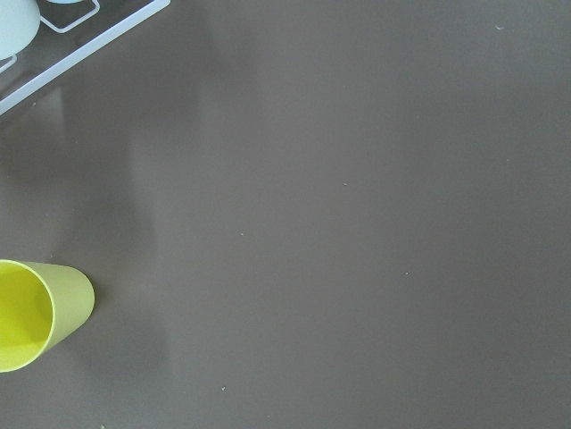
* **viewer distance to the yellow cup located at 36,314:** 13.7 inches
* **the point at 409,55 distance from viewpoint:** 14.5 inches
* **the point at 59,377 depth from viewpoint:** 13.9 inches
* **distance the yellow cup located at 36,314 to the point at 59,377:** 2.3 inches
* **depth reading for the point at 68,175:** 14.2 inches
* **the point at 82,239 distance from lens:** 14.1 inches
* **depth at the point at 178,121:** 14.4 inches
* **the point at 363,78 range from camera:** 14.5 inches
